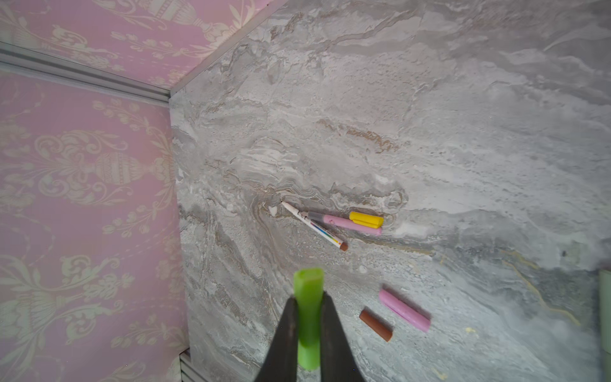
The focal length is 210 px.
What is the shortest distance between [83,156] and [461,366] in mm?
796

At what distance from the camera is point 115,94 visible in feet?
1.872

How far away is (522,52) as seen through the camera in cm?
19.1

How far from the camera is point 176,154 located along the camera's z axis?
1.962ft

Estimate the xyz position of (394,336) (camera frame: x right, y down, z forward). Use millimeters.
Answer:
(108, 175, 266)

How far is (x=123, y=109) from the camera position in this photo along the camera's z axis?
1.919 feet

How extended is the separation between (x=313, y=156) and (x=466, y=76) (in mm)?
196

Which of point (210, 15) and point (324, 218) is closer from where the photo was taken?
point (324, 218)

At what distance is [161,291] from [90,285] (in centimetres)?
15.9

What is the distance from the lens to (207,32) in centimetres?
44.4

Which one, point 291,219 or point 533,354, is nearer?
point 533,354

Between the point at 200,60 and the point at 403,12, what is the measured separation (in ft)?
1.581

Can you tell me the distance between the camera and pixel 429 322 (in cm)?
23.6

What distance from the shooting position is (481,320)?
0.215 m

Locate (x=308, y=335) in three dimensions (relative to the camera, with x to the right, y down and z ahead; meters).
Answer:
(0.001, 0.059, 0.090)

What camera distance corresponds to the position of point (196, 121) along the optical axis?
52.8 cm

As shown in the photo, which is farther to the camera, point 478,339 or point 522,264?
point 478,339

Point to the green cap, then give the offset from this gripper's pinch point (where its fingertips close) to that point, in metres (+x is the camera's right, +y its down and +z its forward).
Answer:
[309,281], offset (0.002, -0.013, -0.003)
